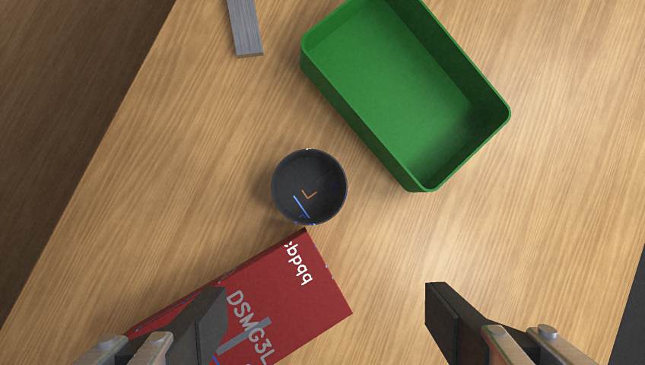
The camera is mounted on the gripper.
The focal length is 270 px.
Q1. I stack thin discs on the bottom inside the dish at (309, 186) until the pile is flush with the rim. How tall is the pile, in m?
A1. 0.022 m

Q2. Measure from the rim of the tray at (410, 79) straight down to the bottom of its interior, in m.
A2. 0.030 m

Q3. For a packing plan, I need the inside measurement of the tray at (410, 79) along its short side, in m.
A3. 0.104 m

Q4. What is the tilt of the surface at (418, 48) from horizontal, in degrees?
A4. 1 degree

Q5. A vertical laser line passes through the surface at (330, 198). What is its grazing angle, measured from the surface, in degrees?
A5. 89 degrees

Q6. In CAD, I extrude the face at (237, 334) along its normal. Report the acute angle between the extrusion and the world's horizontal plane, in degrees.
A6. 90 degrees

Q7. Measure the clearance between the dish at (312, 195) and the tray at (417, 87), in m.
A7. 0.035 m

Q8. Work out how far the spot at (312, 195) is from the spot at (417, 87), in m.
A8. 0.141 m

